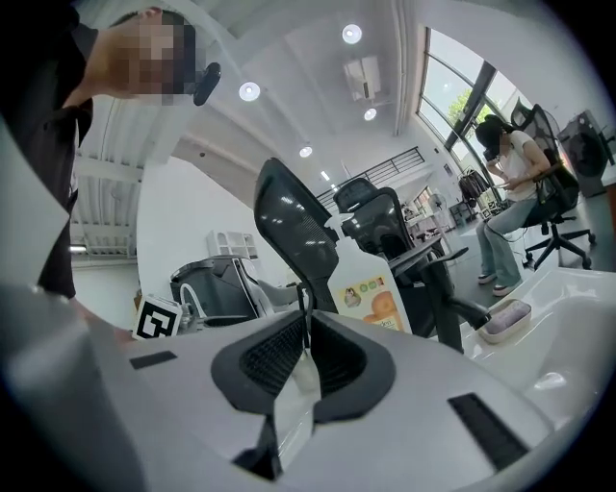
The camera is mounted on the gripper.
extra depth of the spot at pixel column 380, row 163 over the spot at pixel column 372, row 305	4.92 meters
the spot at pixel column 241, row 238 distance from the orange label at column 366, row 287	2.98 meters
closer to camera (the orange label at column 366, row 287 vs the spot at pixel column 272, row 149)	the orange label at column 366, row 287
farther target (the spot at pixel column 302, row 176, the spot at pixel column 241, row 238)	the spot at pixel column 302, row 176
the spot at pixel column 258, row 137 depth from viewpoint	4.93 meters
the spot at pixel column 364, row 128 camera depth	5.06 meters
